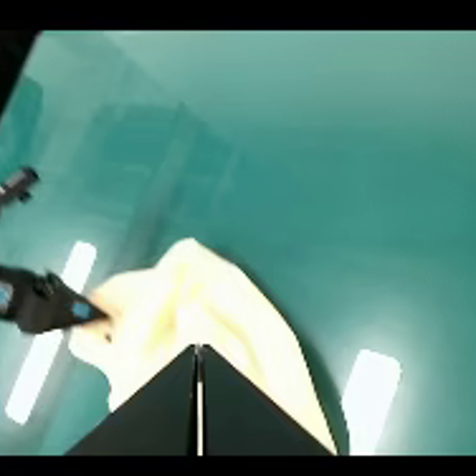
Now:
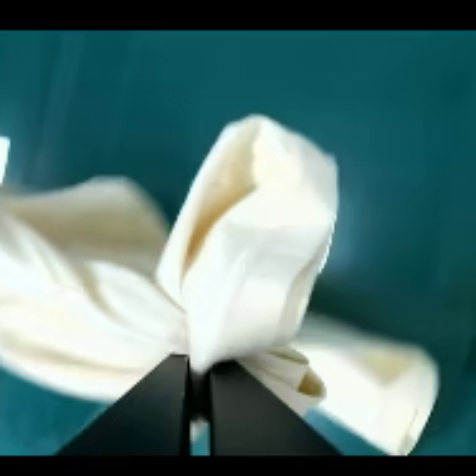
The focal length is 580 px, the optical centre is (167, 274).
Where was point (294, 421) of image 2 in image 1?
on the gripper
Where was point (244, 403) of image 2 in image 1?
on the gripper
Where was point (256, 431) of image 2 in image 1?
on the gripper
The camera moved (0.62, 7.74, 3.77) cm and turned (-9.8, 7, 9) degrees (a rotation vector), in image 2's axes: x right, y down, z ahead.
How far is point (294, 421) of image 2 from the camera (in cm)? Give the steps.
Same point in image 1: it moves with the camera, so can't triangulate
Estimated depth ≈ 11.9 cm
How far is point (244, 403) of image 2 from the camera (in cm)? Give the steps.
Same point in image 1: it moves with the camera, so can't triangulate
Estimated depth ≈ 12.9 cm
